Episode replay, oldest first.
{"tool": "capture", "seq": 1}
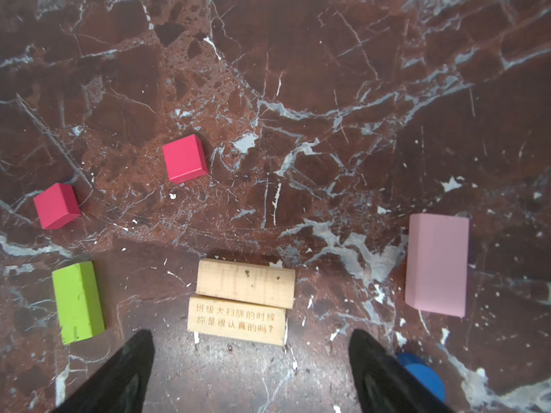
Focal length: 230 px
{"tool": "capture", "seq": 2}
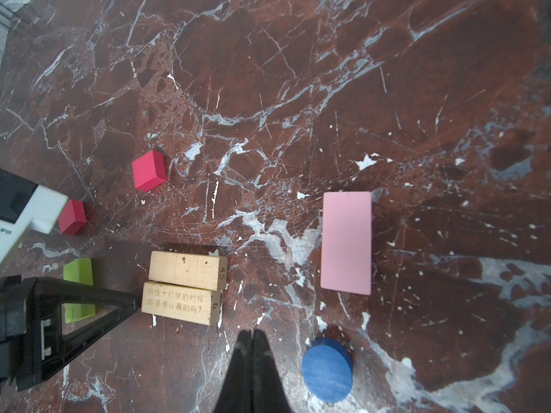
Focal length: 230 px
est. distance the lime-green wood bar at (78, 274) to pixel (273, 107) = 26.3 centimeters.
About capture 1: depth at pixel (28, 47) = 22.6 centimeters.
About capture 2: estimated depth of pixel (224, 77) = 23.0 centimeters.
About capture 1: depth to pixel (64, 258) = 20.1 centimeters.
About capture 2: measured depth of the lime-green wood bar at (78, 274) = 23.2 centimeters.
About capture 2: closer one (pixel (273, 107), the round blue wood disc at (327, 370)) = The round blue wood disc at (327, 370).
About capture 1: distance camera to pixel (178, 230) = 19.6 centimeters.
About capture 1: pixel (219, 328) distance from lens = 17.1 centimeters.
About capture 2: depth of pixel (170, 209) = 22.5 centimeters.
